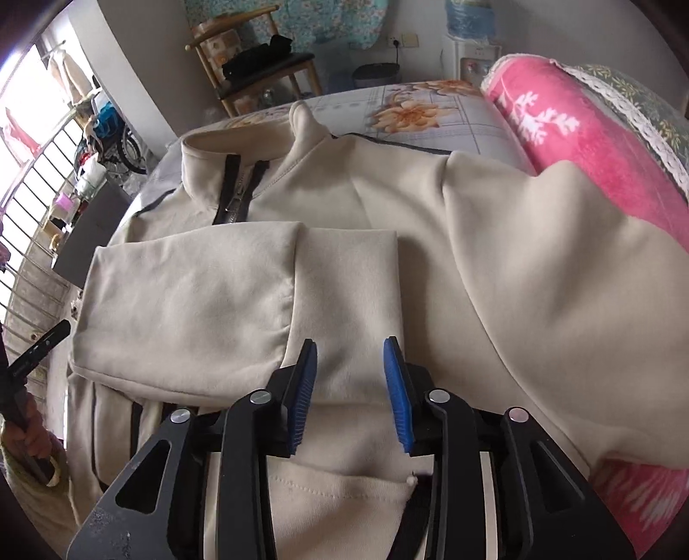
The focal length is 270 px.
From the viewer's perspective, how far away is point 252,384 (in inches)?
4.56

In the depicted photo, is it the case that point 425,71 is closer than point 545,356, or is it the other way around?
point 545,356

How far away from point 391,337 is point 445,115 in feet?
0.740

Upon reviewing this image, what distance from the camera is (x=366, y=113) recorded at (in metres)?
0.240

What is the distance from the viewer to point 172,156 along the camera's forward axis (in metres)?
0.315

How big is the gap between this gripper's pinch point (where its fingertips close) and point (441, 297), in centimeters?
5.3

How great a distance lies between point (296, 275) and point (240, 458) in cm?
9.8

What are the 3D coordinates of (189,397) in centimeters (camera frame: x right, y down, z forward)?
(-9.1, 6.5, 11.8)

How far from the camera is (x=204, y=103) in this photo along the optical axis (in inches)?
43.60

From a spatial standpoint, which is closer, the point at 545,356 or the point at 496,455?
the point at 496,455

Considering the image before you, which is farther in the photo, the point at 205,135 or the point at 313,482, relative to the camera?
the point at 205,135

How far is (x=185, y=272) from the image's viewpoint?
0.510 ft

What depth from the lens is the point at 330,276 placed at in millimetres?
136

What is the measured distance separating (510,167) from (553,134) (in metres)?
0.107

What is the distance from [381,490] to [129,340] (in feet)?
0.621

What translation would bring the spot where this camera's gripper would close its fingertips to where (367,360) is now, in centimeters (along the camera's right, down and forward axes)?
(0.6, 0.0, -1.1)

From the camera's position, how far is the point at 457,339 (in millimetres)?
119

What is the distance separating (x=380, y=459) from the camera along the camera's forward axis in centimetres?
9.9

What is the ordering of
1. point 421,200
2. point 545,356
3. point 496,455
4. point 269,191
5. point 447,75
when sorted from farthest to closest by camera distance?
point 447,75
point 269,191
point 421,200
point 545,356
point 496,455

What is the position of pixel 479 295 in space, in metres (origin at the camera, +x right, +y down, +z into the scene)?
(0.061, 0.006, 0.116)

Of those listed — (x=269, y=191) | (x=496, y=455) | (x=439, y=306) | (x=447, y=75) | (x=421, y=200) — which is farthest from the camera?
(x=447, y=75)

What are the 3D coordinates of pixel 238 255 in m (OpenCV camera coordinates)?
(-0.068, -0.016, 0.149)

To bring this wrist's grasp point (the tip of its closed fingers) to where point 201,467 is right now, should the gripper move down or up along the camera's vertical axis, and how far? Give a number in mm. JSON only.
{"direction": "down", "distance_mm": 19}

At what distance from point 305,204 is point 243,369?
12.1 cm

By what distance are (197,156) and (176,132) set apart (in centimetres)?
131.0

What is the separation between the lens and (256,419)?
0.216ft

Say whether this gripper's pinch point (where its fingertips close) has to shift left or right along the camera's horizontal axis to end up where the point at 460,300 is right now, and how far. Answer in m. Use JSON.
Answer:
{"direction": "right", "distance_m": 0.054}
